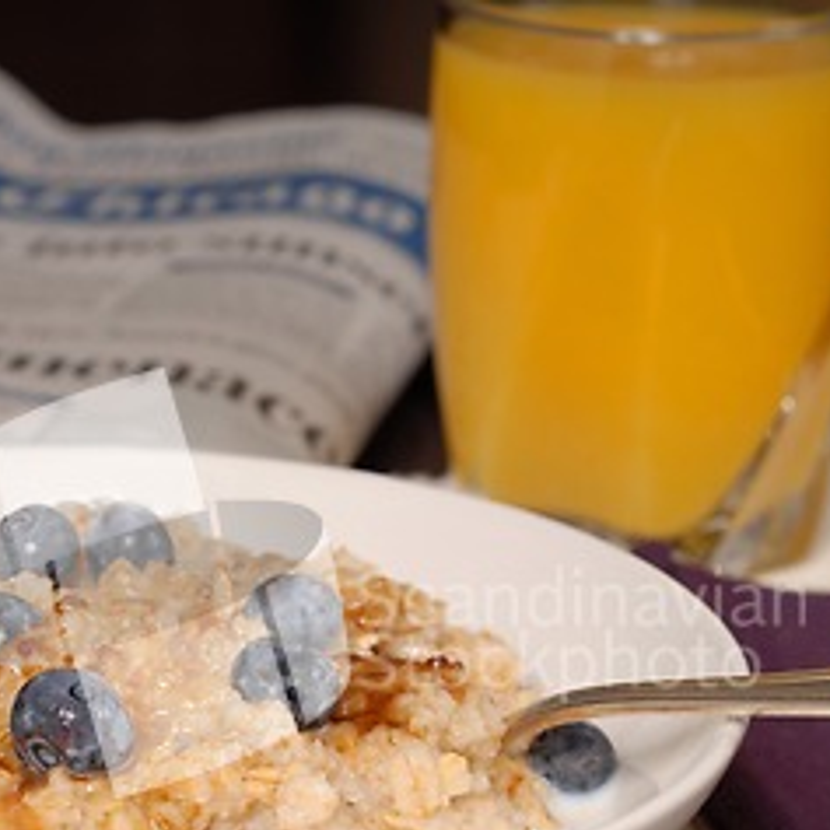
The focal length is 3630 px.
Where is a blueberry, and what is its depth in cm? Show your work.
Location: (71, 723)
Edges: (12, 709), (134, 740)
Size in pixels = sqrt((134 - 12)^2 + (740 - 709)^2) = 126 px
True size ≈ 1.8 cm
Distance = focal length * true size / size in pixels = 3630 * 1.8 / 126 = 51.9 cm
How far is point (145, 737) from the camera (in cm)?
52.3
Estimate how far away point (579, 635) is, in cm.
59.2
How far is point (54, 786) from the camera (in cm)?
51.3
